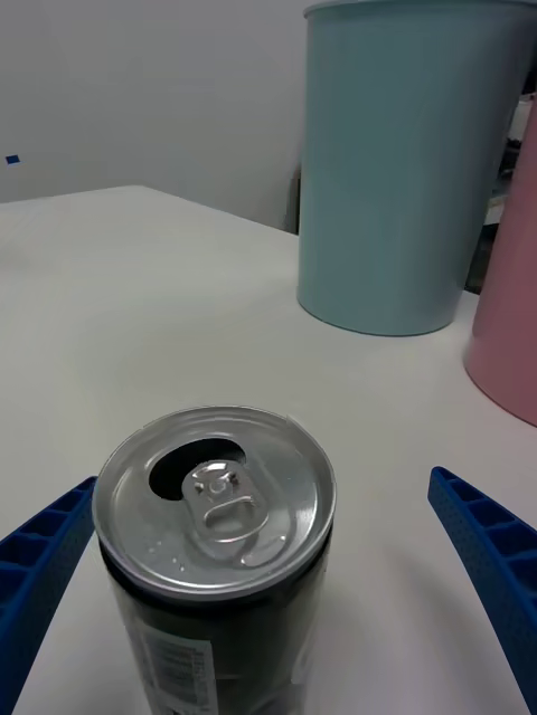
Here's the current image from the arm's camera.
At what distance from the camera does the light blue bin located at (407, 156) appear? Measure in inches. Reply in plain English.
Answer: From where the picture was taken, the light blue bin located at (407, 156) is about 11.4 inches away.
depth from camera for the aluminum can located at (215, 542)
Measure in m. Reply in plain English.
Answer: The distance from the camera to the aluminum can located at (215, 542) is 0.085 meters.
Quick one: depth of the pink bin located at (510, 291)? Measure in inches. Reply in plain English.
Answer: Measured from the camera, the pink bin located at (510, 291) is 10.3 inches away.
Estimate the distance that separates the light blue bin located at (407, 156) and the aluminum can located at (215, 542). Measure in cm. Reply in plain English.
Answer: Measured point to point, the light blue bin located at (407, 156) and the aluminum can located at (215, 542) are 28.6 centimeters apart.
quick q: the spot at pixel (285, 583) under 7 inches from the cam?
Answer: yep
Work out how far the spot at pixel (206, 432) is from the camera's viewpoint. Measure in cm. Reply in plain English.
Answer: The z-distance from the camera to the spot at pixel (206, 432) is 11.2 centimeters.
